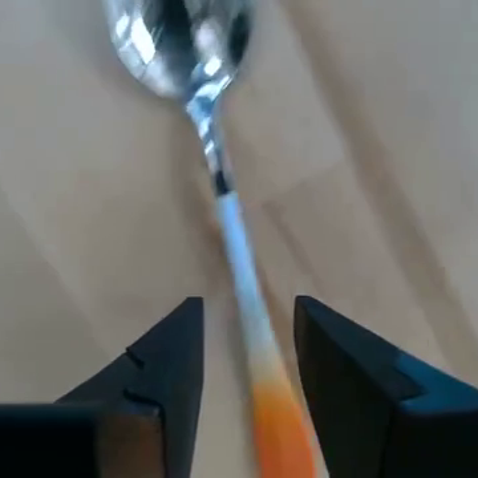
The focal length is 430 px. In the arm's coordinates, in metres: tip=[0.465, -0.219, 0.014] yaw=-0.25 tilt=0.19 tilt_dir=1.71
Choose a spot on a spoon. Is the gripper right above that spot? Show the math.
Spoon: at (181, 39)
Where the gripper would land: (256, 314)
Error right in the picture ~ -0.018 m
Error up in the picture ~ 0.065 m
Picture right, in the arm's axes = (cos(yaw), sin(yaw)) = (cos(-0.25), sin(-0.25)) = (0.969, -0.247)
Picture up, in the arm's axes = (-sin(yaw), cos(yaw)) = (0.247, 0.969)
Move = error right * picture right + error up * picture up = -0.018 * (0.969, -0.247) + 0.065 * (0.247, 0.969) = (-0.001, 0.067) m
Target = tip + move = (0.465, -0.219) + (-0.001, 0.067) = (0.464, -0.152) m
Distance to move = sqrt((-0.001)**2 + 0.067**2) = 0.067 m
Lined up (within 0.02 m)? 0.067 >= 0.02, so no
